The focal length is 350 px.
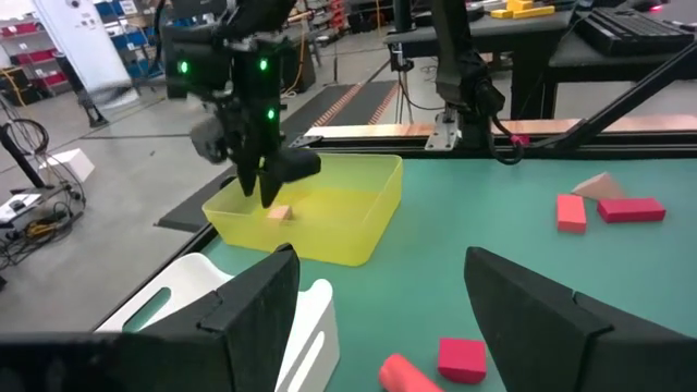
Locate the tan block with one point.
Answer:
(280,212)

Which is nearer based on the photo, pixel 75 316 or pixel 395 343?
pixel 395 343

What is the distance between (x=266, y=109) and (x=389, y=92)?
3.43 metres

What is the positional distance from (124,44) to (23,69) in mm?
1228

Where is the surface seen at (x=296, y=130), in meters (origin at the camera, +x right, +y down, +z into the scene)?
(-0.502, -0.632, 3.229)

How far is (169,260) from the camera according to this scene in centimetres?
49.7

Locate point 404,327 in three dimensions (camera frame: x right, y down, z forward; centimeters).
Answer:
(5.4, 13.0, 35.6)

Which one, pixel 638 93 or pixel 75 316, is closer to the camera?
pixel 638 93

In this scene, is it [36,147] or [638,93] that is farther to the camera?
[36,147]

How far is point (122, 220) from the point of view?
246.9 cm

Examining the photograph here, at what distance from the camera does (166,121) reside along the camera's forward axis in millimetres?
4382

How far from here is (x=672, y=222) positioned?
411 mm

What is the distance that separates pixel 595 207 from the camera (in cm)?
45.7

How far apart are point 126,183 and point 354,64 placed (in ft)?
10.57

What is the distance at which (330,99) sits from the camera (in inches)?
149.60

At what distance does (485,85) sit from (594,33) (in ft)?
1.92

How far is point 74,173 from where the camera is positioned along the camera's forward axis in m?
3.06

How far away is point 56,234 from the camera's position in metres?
2.47
